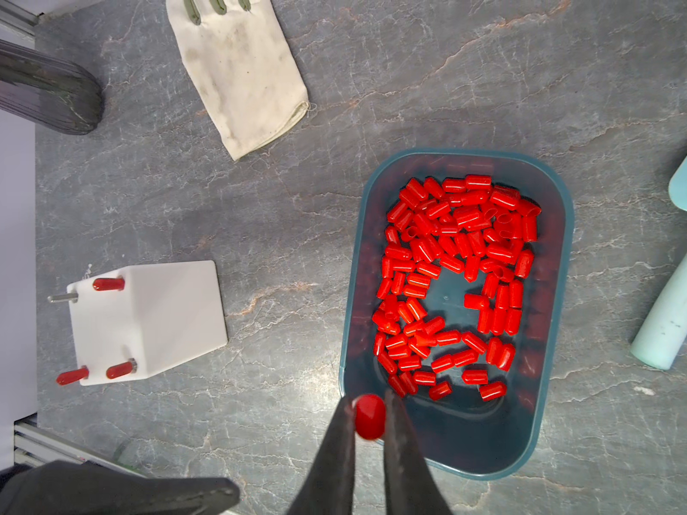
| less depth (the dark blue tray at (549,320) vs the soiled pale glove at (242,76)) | The dark blue tray. |
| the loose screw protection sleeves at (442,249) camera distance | 284 millimeters. |
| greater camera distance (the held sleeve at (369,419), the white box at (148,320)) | The white box. |
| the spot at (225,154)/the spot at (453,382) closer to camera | The spot at (453,382). |
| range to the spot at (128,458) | 503 millimeters. |
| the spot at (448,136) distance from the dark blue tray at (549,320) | 185 millimeters. |
